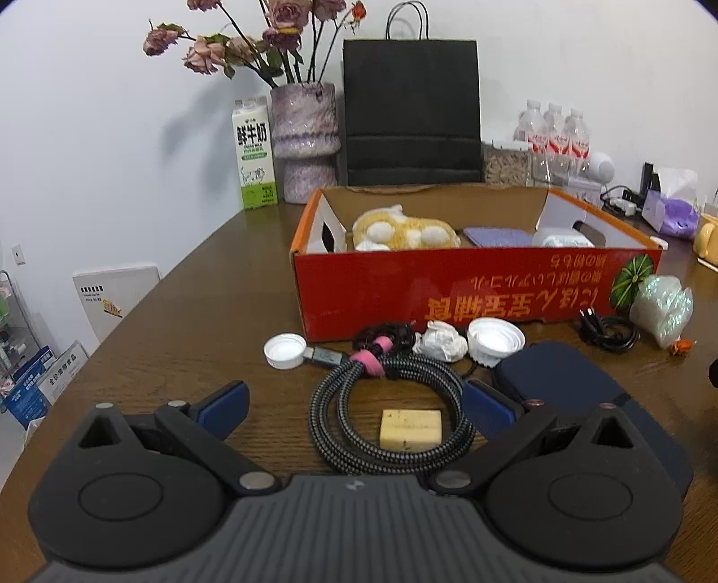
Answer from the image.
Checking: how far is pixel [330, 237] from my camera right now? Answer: approx. 334 mm
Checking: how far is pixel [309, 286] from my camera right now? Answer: approx. 218 mm
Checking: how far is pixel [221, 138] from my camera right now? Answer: approx. 670 mm
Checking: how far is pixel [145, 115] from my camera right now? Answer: approx. 631 mm
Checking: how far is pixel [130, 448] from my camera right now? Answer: approx. 59 mm
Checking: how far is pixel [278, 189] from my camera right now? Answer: approx. 670 mm
